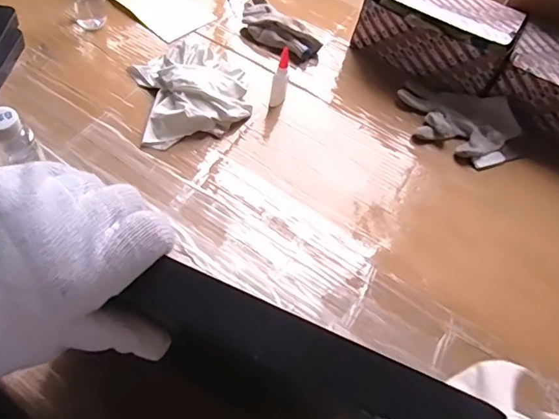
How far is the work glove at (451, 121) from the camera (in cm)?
82.1
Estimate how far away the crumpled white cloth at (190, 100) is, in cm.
80.6
